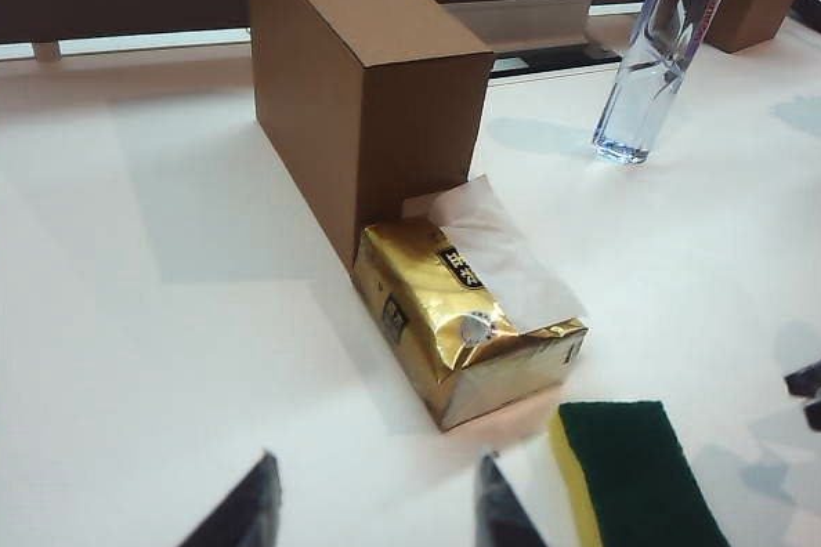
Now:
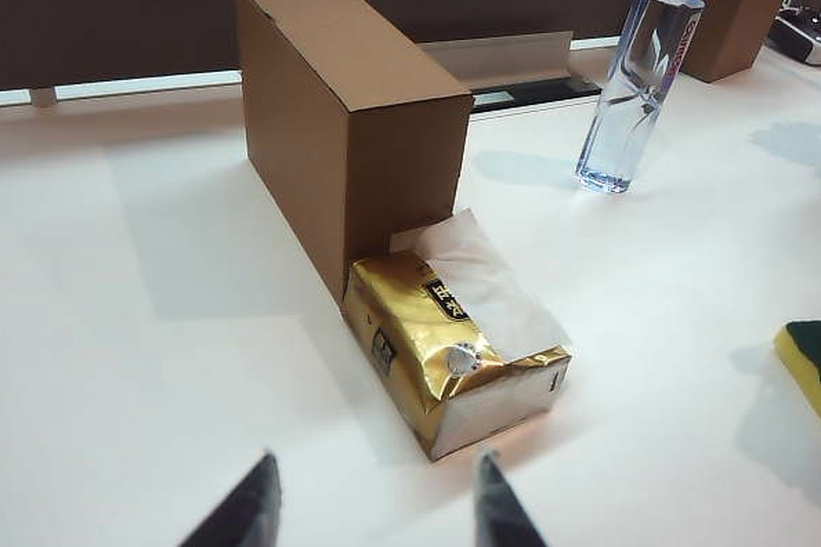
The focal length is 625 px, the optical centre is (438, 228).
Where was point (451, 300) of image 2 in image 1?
[465, 268]
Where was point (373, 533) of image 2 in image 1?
[383, 502]
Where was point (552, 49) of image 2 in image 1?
[570, 13]
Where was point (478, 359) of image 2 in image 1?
[493, 329]
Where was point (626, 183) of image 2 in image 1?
[644, 153]
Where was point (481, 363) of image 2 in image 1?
[496, 333]
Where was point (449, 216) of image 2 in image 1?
[464, 182]
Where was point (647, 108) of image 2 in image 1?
[669, 76]
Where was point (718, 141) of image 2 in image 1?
[739, 113]
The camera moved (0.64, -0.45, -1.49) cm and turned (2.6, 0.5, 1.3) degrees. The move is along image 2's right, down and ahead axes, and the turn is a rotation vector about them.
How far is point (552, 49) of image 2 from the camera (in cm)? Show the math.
In image 1: (570, 13)
Lens distortion: small
Corrected for the turn = (570, 13) rotated by (-2.6, -0.5, -1.3) degrees = (558, 42)
Disparity in y = 42 - 49 = -7 px, too small to triangulate
Estimated depth ≈ 91.6 cm
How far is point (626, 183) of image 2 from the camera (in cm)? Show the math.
In image 1: (644, 153)
Lens distortion: small
Corrected for the turn = (644, 153) rotated by (-2.6, -0.5, -1.3) degrees = (636, 177)
Disparity in x = 636 - 626 = 10 px
Pixels from centre = 636 - 438 = 198 px
Depth = (focal length · move right - pixels from centre · move ahead) / disparity = (625 · 0.64 - 198 · (-1.49)) / 10 = (400 - (-295.02)) / 10 = 695.02 / 10 = 69.5 cm
